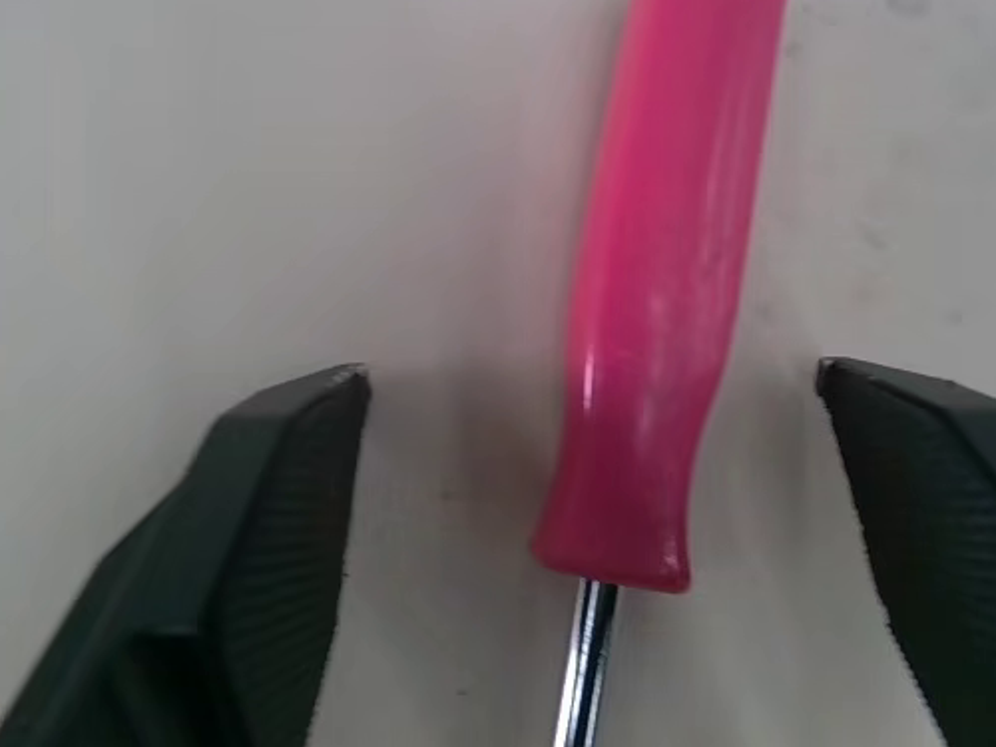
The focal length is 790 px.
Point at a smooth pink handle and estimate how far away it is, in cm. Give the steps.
Location: (672, 198)
Endpoints: (584, 235), (744, 263)
Span in the image = √((744 - 584)² + (263 - 235)²) = 162 px
Physical span ≈ 2.0 cm
Distance = focal length · physical span / span in the image = 790 · 2.0 / 162 = 9.8 cm
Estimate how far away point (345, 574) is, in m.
0.10
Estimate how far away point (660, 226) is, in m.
0.09
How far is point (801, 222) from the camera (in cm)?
11.0
